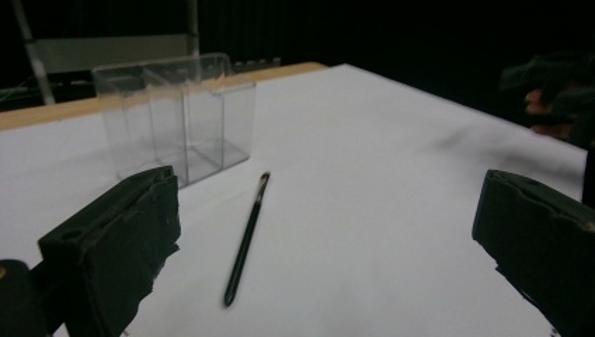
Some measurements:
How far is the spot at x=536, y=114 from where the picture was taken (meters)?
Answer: The camera is 0.408m from the spot at x=536, y=114.
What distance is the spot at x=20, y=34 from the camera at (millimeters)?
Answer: It's about 1210mm away.
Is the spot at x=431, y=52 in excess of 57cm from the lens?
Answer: Yes.
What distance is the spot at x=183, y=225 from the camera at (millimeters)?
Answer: The depth is 250mm.
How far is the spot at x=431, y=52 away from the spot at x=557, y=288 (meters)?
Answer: Roughly 1.280m in a straight line.
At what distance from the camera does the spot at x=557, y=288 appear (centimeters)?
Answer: 6.5cm from the camera.
